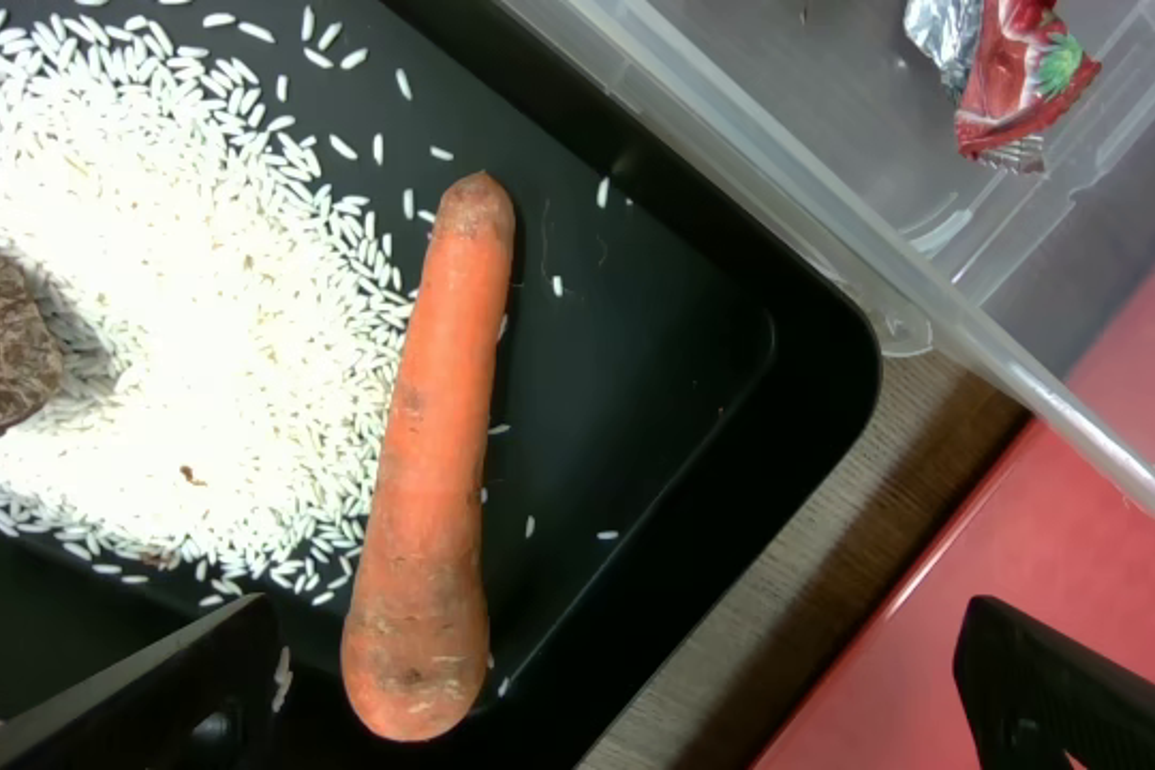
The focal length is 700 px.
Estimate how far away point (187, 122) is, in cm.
15.4
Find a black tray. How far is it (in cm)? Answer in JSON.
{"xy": [689, 377], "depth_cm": 19.7}
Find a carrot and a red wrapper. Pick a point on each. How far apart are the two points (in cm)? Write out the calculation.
Carrot: pixel (413, 653), depth ≈ 17.0 cm
Red wrapper: pixel (1036, 71), depth ≈ 15.7 cm
Difference in the image plane ≈ 20.0 cm
Depth difference = 17.0 - 15.7 = 1.3 cm
Distance = √(difference in the image plane² + depth difference²) = √(20.0² + 1.3²) = 20.0 cm
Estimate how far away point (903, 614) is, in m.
0.243
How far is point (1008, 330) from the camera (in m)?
0.205
